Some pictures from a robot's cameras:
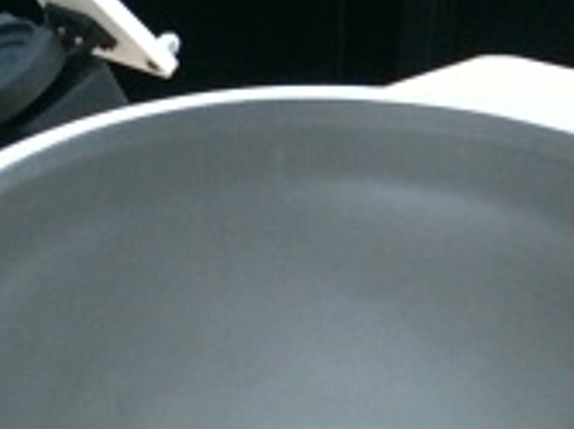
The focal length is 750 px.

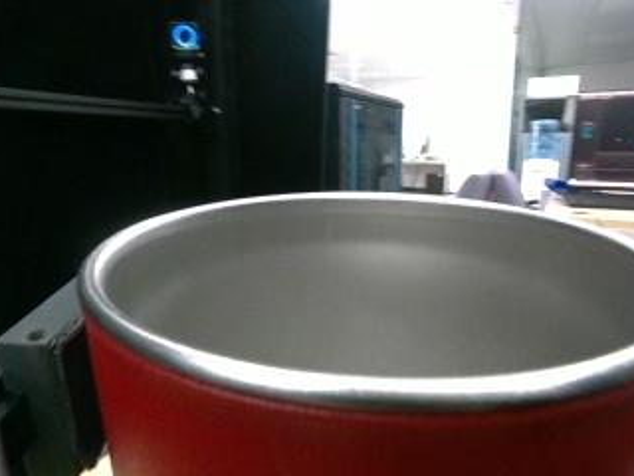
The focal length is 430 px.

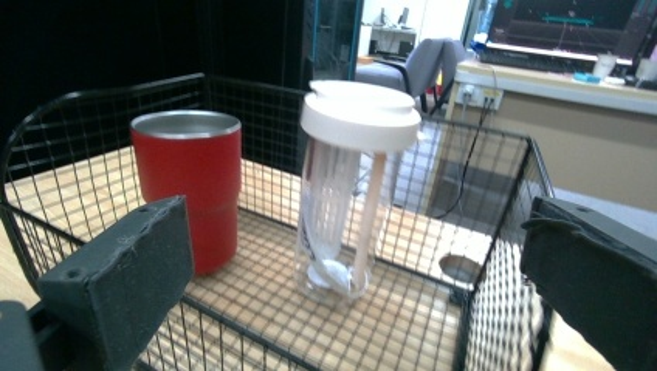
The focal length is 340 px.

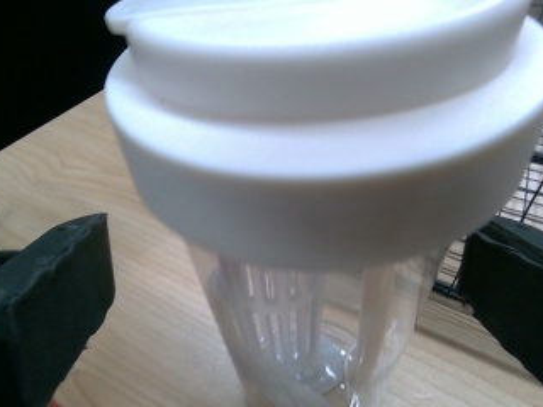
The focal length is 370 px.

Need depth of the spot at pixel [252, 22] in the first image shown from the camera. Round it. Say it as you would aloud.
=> Four feet
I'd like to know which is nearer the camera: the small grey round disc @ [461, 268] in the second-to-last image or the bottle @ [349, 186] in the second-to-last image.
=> The bottle
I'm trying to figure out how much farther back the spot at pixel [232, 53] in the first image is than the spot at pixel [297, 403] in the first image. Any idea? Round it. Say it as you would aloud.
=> Four feet
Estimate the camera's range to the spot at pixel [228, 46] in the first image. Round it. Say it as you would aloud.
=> Four feet
